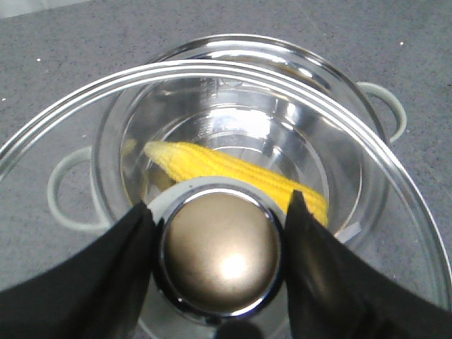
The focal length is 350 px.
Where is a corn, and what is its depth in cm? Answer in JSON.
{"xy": [184, 160], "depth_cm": 32.0}
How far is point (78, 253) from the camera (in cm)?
8.2
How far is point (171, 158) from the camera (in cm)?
32.4
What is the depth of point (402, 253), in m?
0.38
